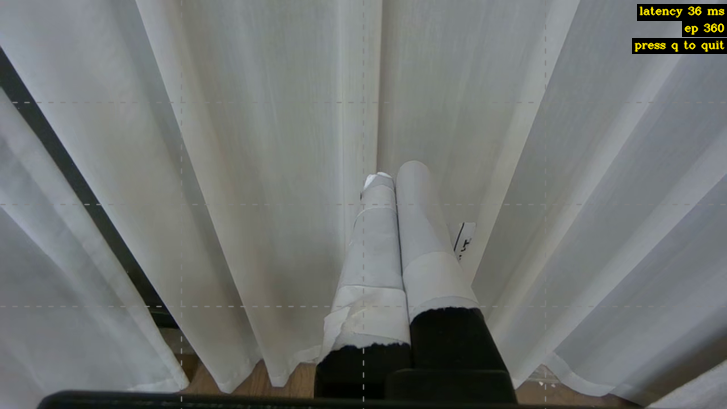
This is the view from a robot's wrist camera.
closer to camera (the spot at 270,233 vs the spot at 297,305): the spot at 270,233
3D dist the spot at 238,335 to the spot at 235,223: 407 millimeters
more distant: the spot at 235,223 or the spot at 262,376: the spot at 262,376
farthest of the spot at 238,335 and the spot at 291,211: the spot at 238,335
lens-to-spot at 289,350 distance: 1020 millimeters
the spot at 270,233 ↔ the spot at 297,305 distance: 270 millimeters
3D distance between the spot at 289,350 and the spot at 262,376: 121 millimeters
